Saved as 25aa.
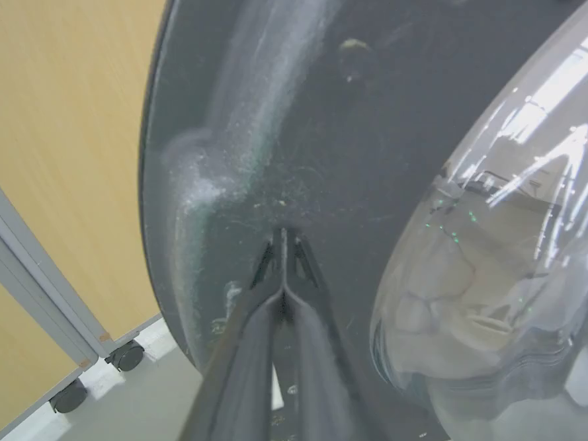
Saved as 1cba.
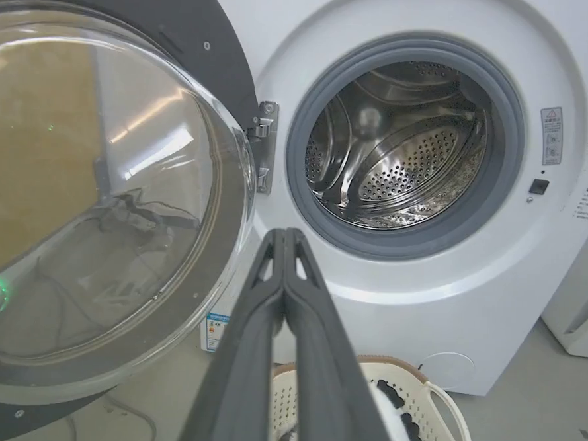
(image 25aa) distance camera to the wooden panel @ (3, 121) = 46.8 cm.
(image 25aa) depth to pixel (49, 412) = 64.8 cm.
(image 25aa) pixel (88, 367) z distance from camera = 68.6 cm.
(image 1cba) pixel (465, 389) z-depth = 66.0 cm.
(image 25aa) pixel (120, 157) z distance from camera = 61.5 cm.
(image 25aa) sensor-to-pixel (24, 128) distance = 48.9 cm.
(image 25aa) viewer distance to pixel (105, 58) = 53.1 cm.
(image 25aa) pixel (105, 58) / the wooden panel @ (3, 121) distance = 18.5 cm.
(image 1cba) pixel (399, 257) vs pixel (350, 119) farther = Pixel (350, 119).
